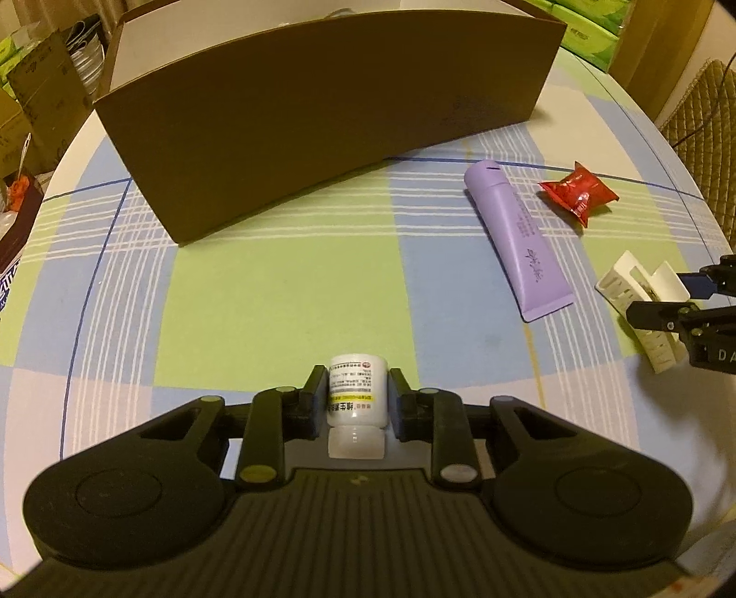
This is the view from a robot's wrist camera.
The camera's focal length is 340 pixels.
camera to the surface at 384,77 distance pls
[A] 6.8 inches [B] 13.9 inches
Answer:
A
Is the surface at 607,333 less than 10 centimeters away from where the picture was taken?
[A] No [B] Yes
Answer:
A
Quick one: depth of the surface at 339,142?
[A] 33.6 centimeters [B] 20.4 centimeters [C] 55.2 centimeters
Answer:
B
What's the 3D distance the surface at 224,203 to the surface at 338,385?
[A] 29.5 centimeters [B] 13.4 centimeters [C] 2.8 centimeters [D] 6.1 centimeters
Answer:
B
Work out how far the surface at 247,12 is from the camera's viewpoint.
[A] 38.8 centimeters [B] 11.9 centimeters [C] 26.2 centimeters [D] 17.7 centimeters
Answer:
C
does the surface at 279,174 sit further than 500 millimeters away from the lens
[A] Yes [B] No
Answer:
B
